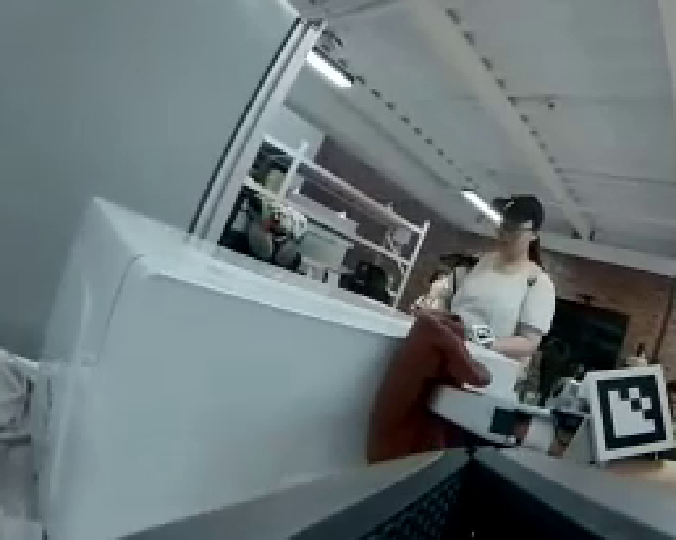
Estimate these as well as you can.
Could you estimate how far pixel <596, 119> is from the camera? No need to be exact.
Around 103 in.

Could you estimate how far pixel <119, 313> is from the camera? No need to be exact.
Around 8 in.

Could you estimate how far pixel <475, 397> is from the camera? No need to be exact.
Around 11 in.

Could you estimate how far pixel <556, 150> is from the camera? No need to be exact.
Around 134 in.

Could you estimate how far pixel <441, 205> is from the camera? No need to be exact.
Around 193 in.

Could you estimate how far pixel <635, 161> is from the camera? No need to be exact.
Around 110 in.

